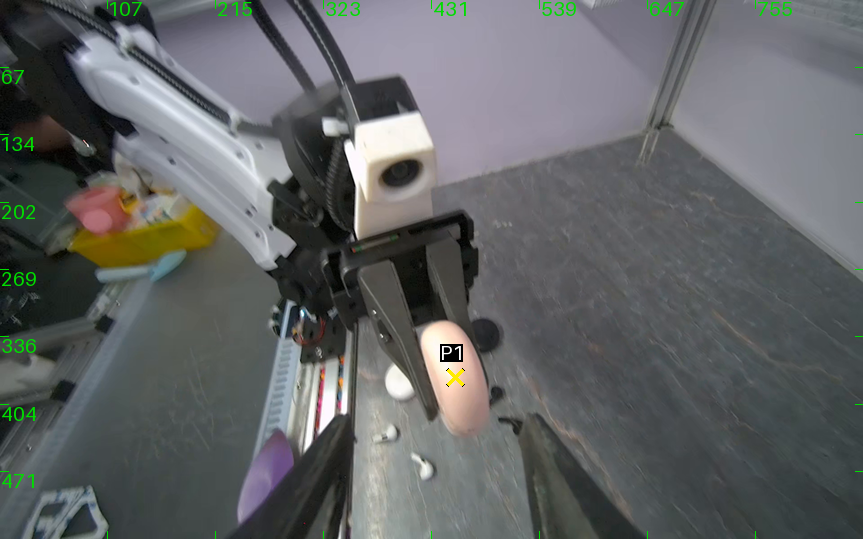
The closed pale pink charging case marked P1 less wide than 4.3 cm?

yes

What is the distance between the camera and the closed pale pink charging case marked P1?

13.0 cm

